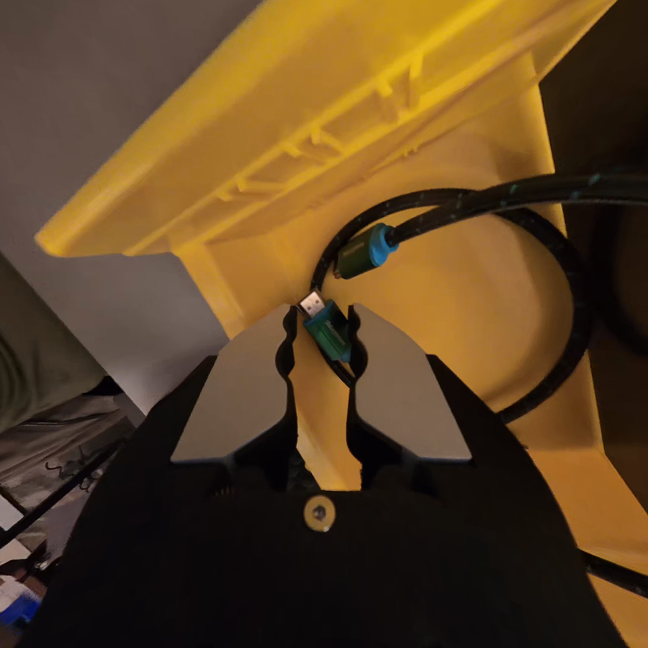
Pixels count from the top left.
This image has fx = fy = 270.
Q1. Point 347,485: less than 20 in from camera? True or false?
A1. true

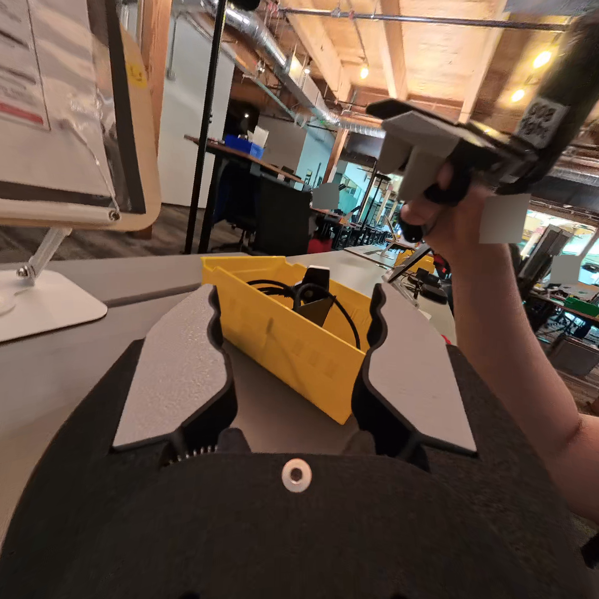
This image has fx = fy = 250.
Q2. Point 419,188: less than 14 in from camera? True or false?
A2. true

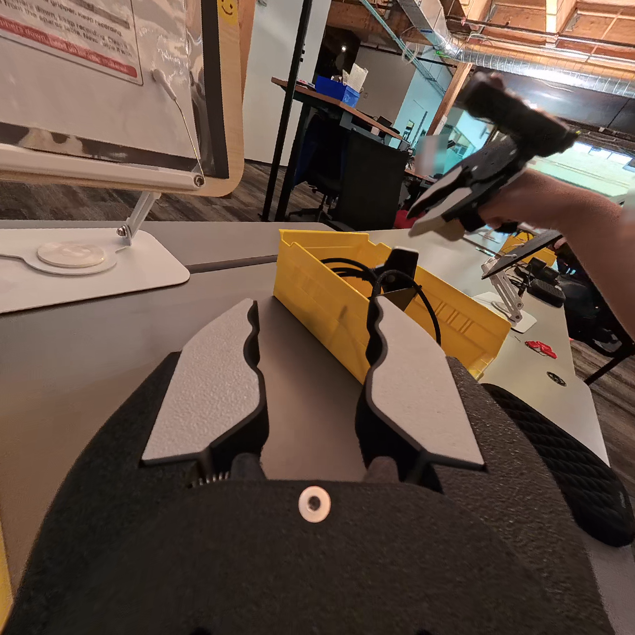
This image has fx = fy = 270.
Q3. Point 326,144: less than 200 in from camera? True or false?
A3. true

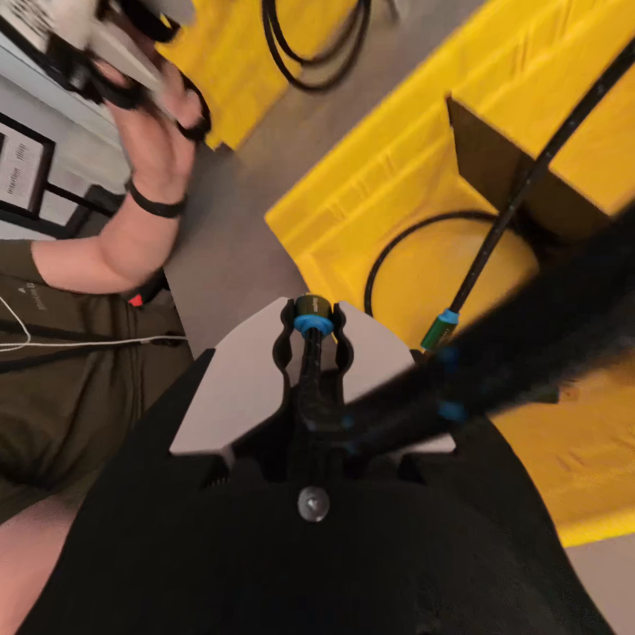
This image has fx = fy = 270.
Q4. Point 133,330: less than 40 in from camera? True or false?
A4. true

